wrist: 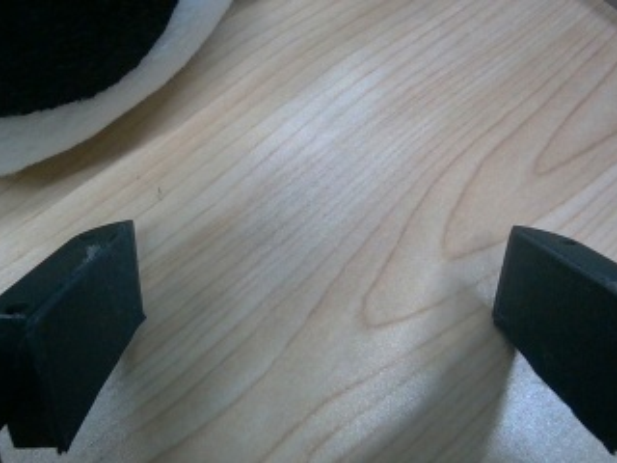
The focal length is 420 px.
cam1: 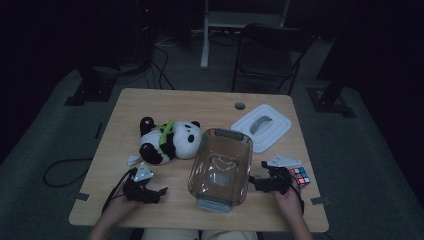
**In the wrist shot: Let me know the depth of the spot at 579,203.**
11.8 centimeters.

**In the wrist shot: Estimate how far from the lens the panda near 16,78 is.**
7.0 centimeters.

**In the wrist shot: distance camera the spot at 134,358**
9.2 centimeters.

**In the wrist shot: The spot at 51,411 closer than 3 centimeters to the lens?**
Nope.

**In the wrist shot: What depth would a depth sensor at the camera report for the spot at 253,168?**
11.6 centimeters.

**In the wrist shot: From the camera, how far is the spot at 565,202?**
11.8 centimeters.

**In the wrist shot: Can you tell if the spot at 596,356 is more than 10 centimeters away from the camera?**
Nope.

